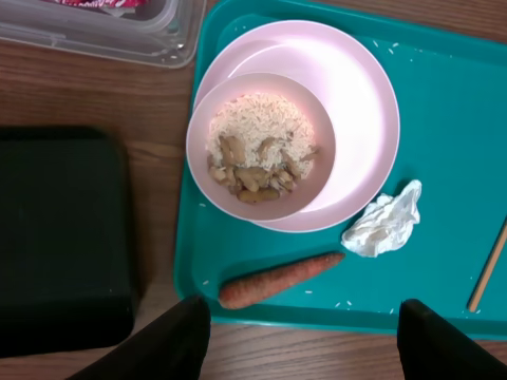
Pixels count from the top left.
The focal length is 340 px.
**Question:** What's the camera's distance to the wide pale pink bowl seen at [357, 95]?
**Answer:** 32.1 centimeters

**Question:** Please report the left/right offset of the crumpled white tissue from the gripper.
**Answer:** Right: 7.6 centimeters

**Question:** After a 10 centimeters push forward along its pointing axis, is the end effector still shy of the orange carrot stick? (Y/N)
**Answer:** Y

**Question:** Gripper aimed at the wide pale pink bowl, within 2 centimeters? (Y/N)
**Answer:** N

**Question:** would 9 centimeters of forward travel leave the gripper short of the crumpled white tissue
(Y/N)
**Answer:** Y

